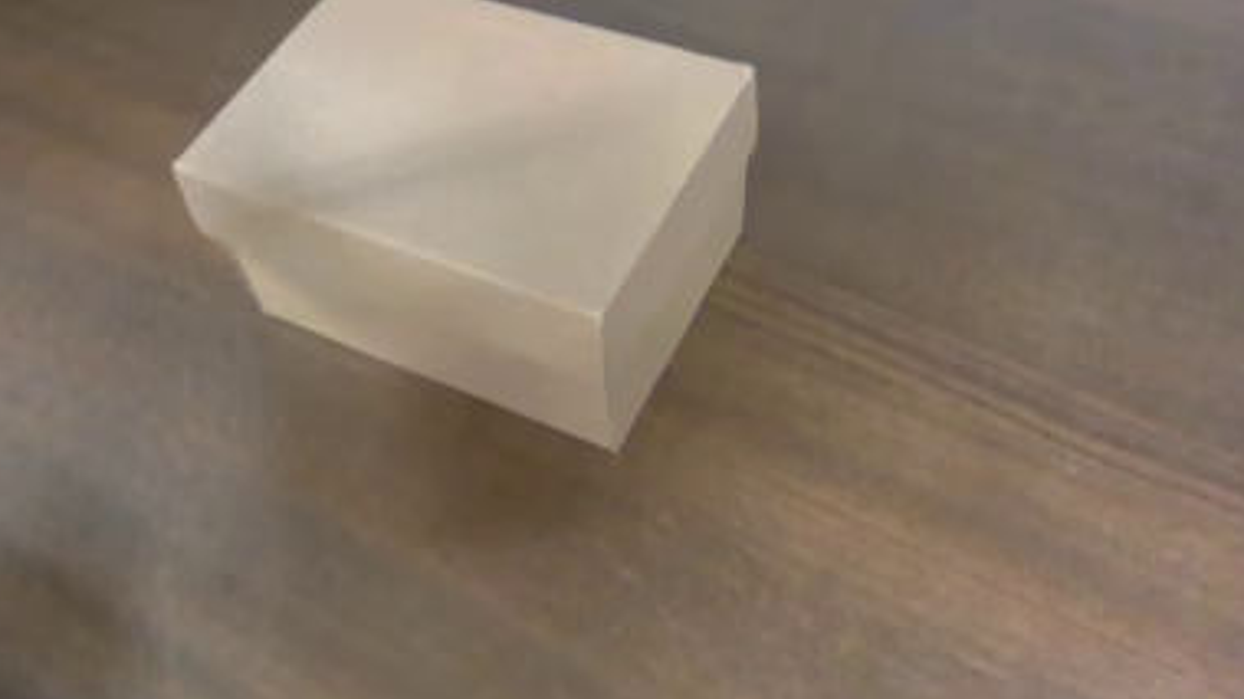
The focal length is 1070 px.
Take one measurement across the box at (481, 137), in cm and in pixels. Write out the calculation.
Actual span ≈ 16.1 cm
Edges: (392, 362), (530, 15)
Span in pixels = √((530 - 392)² + (362 - 15)²) = 373 px
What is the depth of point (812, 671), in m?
0.395
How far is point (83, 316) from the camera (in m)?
0.535
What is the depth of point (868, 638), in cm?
39.9
